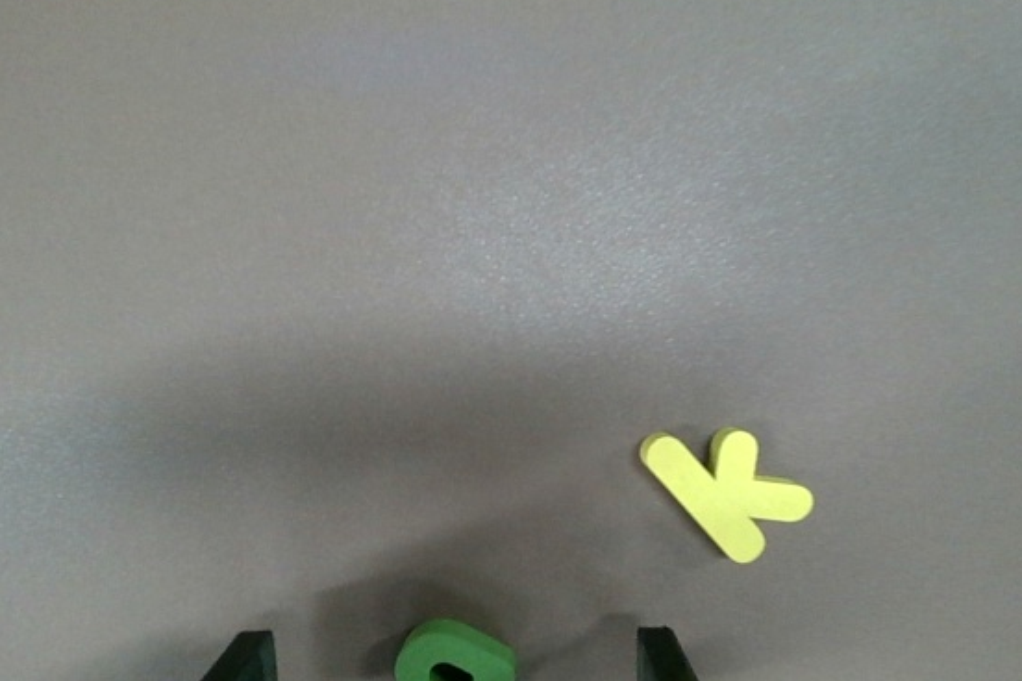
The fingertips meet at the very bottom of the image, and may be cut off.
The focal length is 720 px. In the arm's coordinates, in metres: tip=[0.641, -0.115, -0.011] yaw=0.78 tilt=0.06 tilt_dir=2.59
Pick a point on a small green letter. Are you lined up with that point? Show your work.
Small green letter: at (456, 674)
Where the gripper would land: (456, 650)
Error right in the picture ≈ 0.000 m
Error up in the picture ≈ -0.003 m
Picture right, in the arm's axes = (cos(yaw), sin(yaw)) = (cos(0.78), sin(0.78)) = (0.711, 0.703)
Picture up, in the arm's axes = (-sin(yaw), cos(yaw)) = (-0.703, 0.711)
Move = error right · picture right + error up · picture up = 0.000 · (0.711, 0.703) + (-0.003) · (-0.703, 0.711) = (0.002, -0.002) m
New position = tip + move = (0.641, -0.115) + (0.002, -0.002) = (0.643, -0.117) m
Distance to move = √(0.002² + (-0.002)²) = 0.003 m
Lined up (within 0.02 m)? 0.003 < 0.02, so yes
